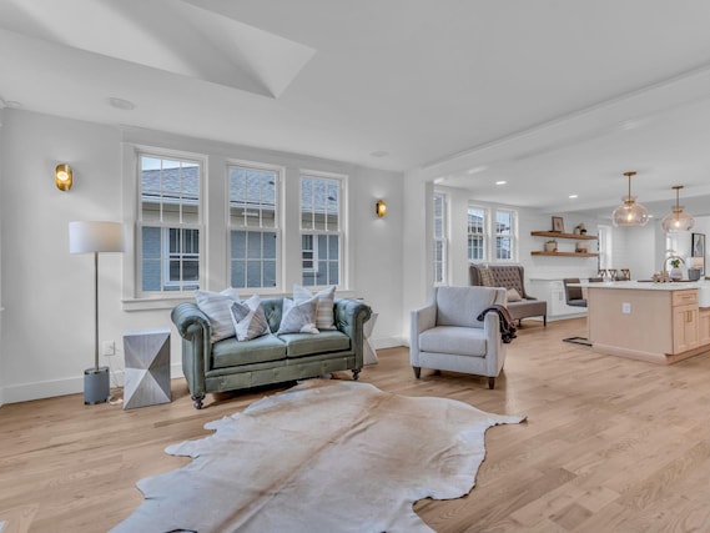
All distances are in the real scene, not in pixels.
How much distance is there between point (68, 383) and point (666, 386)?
547cm

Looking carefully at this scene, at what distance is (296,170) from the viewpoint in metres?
4.56

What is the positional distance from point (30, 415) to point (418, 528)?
3.08 m

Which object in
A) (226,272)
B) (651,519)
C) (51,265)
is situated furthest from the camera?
(226,272)

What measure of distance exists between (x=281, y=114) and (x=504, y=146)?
2291 mm

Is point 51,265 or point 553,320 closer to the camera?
point 51,265

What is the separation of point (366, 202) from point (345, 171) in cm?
51

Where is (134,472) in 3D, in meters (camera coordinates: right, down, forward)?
(-1.22, 1.14, 2.13)

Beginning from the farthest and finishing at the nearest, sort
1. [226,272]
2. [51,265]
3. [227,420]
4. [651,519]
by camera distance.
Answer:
[226,272] > [51,265] > [227,420] > [651,519]

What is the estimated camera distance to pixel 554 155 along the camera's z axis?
4410 millimetres

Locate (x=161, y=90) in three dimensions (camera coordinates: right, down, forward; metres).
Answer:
(-1.45, -1.32, 2.87)

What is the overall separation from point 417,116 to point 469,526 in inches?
119

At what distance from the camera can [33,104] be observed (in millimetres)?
3135

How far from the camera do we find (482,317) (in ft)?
12.1

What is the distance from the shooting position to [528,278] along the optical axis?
25.0ft

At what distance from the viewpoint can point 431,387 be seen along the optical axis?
3.53 m

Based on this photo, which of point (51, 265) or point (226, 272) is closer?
point (51, 265)

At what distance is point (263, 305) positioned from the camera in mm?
3853

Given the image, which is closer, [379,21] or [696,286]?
[379,21]

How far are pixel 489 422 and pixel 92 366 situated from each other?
345 centimetres

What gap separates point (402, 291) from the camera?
5356 millimetres

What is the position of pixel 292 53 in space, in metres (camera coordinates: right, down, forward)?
(-0.41, -1.40, 2.50)

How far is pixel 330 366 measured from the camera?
3548 mm
